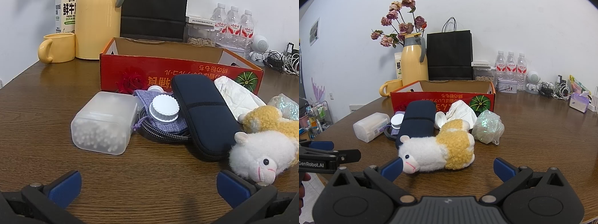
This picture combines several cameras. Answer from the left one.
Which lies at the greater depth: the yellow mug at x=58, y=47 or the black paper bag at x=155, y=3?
the black paper bag
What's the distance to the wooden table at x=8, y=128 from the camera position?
26.1cm
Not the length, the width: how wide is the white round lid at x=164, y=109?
3.9cm
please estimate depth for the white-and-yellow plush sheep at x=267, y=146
19.9cm
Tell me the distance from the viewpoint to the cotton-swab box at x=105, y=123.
22.6cm
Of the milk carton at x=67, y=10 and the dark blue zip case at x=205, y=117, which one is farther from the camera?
the milk carton
